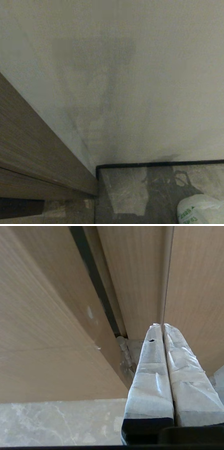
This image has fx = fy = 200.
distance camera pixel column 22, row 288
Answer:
5.4 inches
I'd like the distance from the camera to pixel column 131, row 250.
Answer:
7.4 inches
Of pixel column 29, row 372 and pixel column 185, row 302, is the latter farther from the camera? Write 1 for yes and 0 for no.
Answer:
0
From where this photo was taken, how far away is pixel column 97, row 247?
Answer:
7.5 inches
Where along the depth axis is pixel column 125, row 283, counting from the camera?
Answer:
9.2 inches
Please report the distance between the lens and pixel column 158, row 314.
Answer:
11.2 inches
